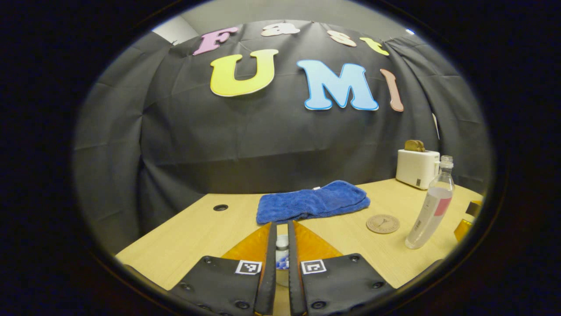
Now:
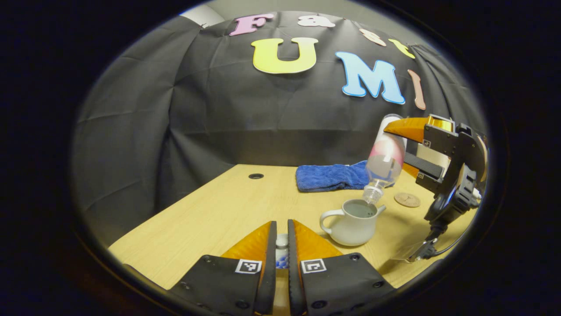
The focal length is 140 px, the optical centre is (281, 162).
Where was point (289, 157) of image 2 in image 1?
[255, 185]
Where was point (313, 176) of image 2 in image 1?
[273, 207]
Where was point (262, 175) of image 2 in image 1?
[226, 206]
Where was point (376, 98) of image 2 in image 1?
[344, 109]
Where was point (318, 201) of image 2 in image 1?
hidden
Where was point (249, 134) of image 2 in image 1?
[212, 164]
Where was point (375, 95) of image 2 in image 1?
[343, 104]
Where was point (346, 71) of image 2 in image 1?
[308, 82]
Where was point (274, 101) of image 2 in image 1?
[232, 127]
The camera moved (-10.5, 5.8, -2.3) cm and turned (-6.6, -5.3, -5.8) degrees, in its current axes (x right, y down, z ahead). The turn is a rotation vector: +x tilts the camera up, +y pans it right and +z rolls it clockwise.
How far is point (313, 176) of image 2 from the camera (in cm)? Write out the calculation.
Same point in image 1: (273, 207)
Lens distortion: too large to triangulate
Depth by eye ~ 45.0 cm
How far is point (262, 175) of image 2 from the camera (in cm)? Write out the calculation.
Same point in image 1: (226, 206)
Lens distortion: too large to triangulate
Depth by eye ~ 55.1 cm
